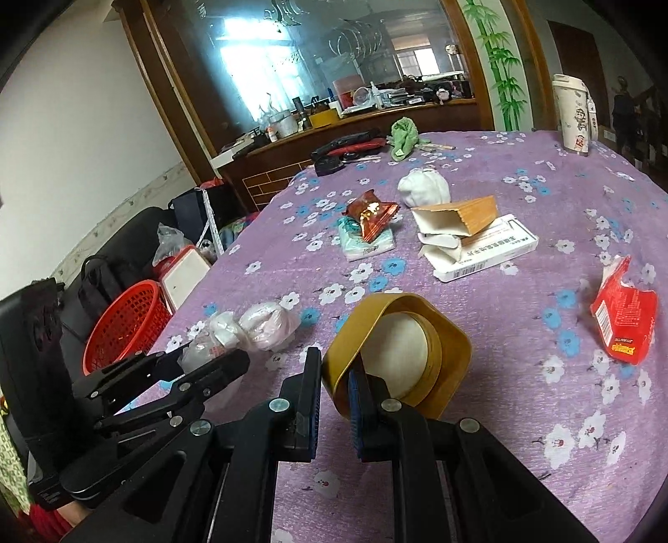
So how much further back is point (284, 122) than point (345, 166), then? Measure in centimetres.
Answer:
33.5 cm
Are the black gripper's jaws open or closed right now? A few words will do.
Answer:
Open, with a gap between
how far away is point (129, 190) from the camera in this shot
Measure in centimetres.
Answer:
110.5 cm
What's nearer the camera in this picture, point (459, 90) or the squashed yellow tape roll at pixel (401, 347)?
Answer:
the squashed yellow tape roll at pixel (401, 347)
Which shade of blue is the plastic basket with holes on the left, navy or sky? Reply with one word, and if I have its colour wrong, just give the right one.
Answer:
Red
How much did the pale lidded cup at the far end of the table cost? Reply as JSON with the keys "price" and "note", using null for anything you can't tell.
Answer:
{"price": null, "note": "The cup's price can't be told from the photo."}
